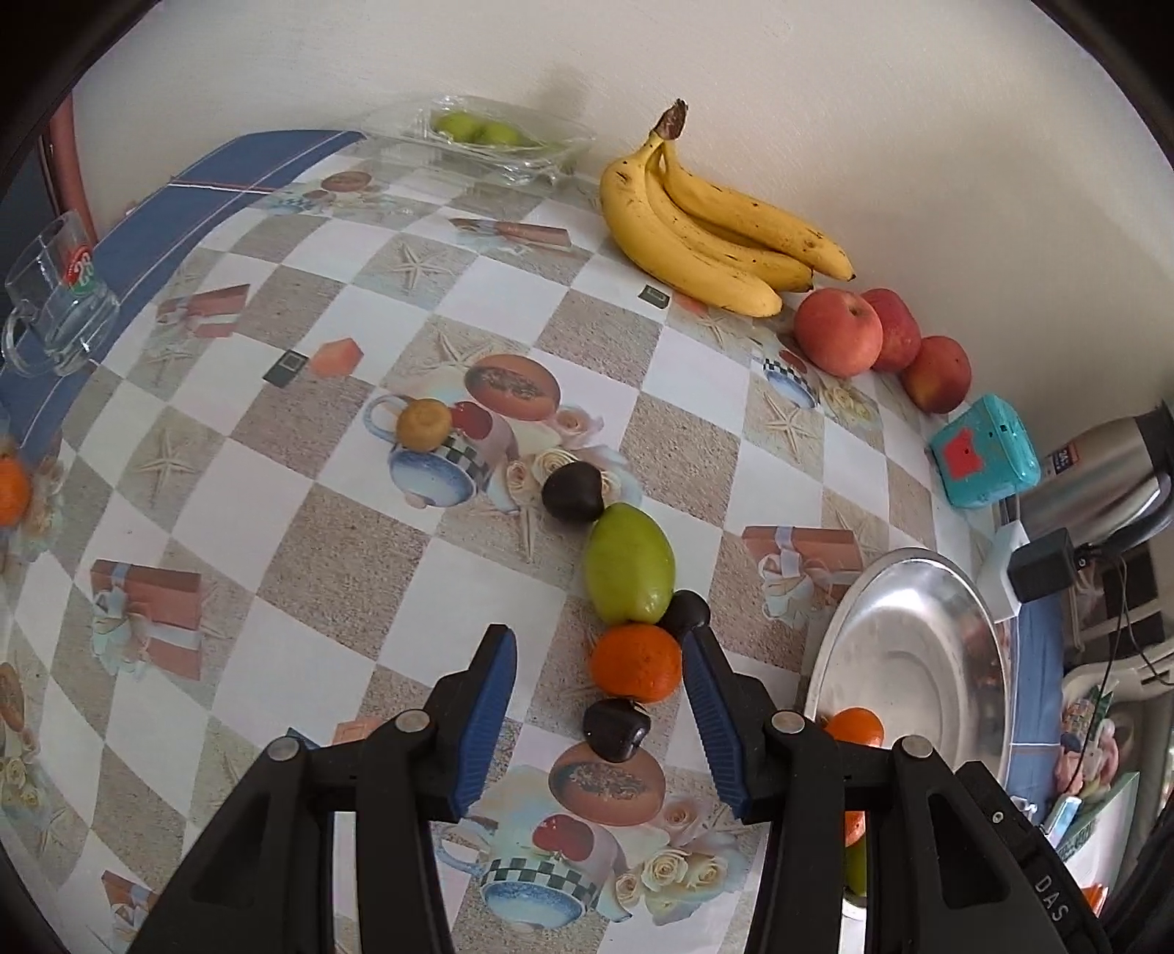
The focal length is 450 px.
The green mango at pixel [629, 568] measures 0.038 meters across.
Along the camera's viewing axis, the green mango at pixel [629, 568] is 0.179 meters out.
